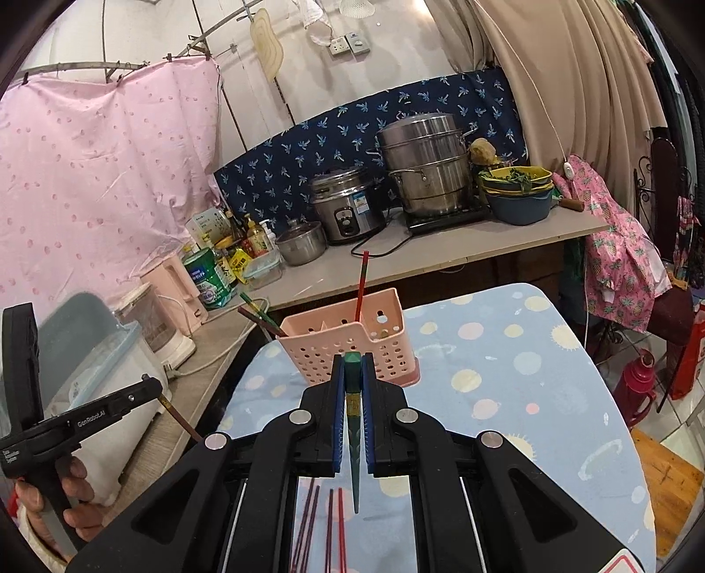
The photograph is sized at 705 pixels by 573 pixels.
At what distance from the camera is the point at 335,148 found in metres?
1.052

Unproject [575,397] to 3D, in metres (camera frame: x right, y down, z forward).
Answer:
(0.301, 0.138, 0.261)

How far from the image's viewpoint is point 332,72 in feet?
3.101

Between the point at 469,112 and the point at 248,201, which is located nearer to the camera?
the point at 469,112

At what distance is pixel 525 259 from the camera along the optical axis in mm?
728

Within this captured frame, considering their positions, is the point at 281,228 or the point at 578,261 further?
the point at 281,228

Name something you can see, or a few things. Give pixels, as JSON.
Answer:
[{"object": "holder", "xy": [348, 348]}, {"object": "green chopstick", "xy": [353, 423]}]

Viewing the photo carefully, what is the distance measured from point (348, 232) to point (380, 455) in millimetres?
932

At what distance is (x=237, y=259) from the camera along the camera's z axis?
105.9cm

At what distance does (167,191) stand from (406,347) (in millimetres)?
1111

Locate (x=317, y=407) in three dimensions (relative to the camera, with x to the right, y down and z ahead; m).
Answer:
(-0.012, 0.036, 0.083)

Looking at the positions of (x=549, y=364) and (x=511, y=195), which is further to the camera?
(x=511, y=195)

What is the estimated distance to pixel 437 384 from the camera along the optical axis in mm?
393

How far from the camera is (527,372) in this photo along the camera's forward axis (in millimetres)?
335

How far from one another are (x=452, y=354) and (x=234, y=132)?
4.597 ft

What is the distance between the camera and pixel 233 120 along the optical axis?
1086 millimetres

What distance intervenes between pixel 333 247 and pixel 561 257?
0.830 meters

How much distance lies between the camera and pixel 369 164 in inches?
42.87
